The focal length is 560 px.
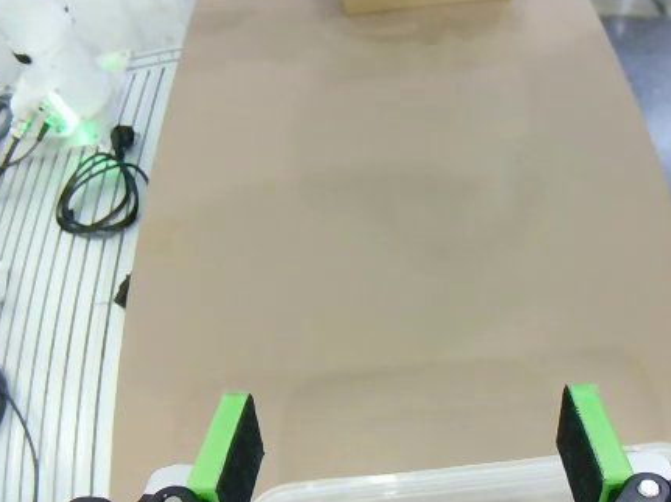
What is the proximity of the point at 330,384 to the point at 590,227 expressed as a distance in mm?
304

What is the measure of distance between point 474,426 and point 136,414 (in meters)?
0.321

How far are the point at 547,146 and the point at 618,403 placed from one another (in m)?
0.295

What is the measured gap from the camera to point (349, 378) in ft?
1.662

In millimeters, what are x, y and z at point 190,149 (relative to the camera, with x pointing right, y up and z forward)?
(-179, 123, 678)

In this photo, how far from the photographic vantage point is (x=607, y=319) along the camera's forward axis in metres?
0.489

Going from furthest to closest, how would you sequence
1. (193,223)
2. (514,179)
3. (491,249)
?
1. (193,223)
2. (514,179)
3. (491,249)

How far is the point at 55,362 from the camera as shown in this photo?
71.8 cm

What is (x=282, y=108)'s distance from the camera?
68.7 cm

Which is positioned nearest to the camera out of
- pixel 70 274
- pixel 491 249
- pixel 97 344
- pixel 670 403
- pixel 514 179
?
pixel 670 403

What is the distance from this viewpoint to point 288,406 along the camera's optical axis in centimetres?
50.3

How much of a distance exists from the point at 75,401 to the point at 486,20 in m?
0.755

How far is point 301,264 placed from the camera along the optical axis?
0.573 m

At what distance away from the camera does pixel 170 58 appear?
992mm

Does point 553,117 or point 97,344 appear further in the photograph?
point 97,344

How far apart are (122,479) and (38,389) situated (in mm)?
300

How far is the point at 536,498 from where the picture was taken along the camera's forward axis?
0.418 m

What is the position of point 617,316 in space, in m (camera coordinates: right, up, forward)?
(0.264, -0.063, 0.488)

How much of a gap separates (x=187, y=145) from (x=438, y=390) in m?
0.422

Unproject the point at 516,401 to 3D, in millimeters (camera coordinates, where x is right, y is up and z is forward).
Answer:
(156, -134, 469)

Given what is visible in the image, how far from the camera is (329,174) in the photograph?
624 millimetres

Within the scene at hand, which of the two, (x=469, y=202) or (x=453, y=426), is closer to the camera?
(x=453, y=426)
